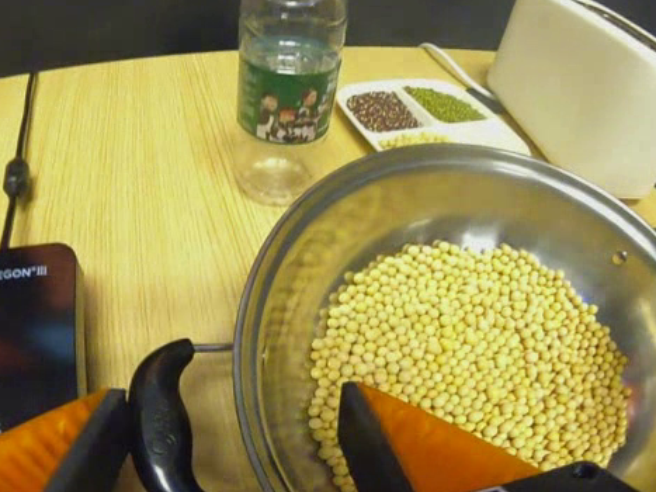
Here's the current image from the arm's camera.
farther target (the wood-grain table seen at 138,156, pixel 523,33): pixel 523,33
depth to the curved black handle seen at 165,430: 0.137 m
real distance the wood-grain table seen at 138,156 to the curved black handle seen at 165,430: 0.284 m
